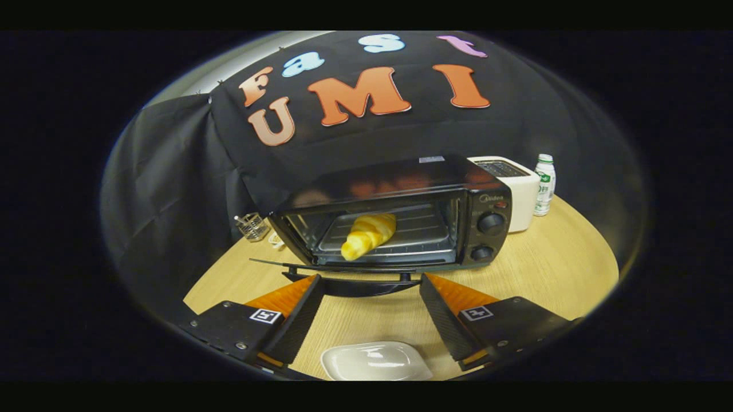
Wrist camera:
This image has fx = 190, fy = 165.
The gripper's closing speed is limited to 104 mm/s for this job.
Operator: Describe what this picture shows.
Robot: A two-jawed gripper faces an open black toaster oven with a yellow croissant inside, on a wooden table with a white dish in front and colourful letters on a black cloth behind.
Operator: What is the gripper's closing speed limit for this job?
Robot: The closing speed limit is 104 mm/s.
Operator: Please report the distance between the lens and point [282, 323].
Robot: about 7.1cm
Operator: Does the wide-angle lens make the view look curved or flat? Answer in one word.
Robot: Curved
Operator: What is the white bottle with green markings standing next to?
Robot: It is standing next to a white pop-up toaster.
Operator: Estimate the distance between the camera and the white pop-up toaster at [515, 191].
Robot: about 27.1cm
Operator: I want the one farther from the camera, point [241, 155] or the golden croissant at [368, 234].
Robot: point [241, 155]
